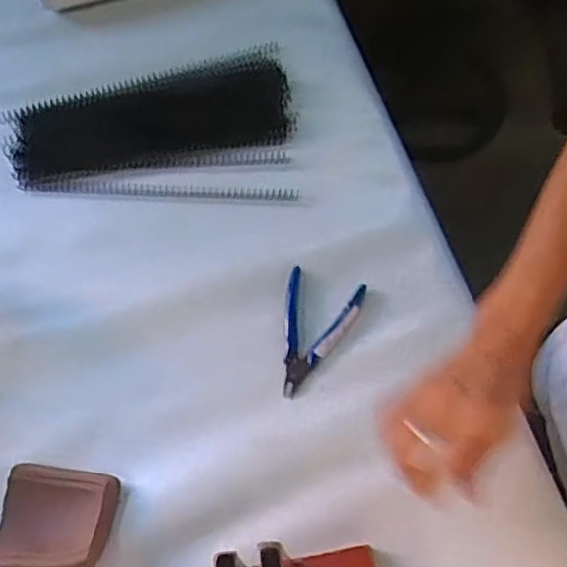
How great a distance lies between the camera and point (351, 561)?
0.496 m

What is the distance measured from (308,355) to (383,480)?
0.127m

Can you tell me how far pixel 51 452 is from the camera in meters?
0.564

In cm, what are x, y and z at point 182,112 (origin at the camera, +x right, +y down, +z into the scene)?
(-10.5, -17.7, 70.9)

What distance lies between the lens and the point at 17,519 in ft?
1.704

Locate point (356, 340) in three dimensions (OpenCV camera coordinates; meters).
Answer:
(0.066, 0.051, 0.587)

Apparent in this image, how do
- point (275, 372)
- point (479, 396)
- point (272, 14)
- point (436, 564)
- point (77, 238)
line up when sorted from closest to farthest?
point (479, 396), point (436, 564), point (275, 372), point (77, 238), point (272, 14)

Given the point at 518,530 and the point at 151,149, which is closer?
the point at 518,530

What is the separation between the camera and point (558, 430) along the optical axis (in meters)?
0.611

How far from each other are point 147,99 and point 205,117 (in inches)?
2.45

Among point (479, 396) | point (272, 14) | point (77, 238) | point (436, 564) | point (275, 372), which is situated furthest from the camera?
point (272, 14)

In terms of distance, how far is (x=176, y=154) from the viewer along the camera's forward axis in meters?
0.699

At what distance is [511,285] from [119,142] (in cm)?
42.8

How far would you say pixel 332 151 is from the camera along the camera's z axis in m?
0.697

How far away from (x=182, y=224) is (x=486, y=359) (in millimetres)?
336

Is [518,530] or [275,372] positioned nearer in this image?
[518,530]

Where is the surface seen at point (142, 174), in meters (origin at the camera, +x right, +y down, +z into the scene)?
(-0.144, -0.111, 0.694)

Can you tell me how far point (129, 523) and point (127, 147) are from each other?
37.7 cm

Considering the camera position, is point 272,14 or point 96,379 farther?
point 272,14

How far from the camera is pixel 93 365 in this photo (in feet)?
1.997

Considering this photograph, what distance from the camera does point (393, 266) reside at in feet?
2.039

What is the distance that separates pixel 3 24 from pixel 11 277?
361 millimetres

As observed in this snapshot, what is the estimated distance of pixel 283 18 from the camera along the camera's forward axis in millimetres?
809
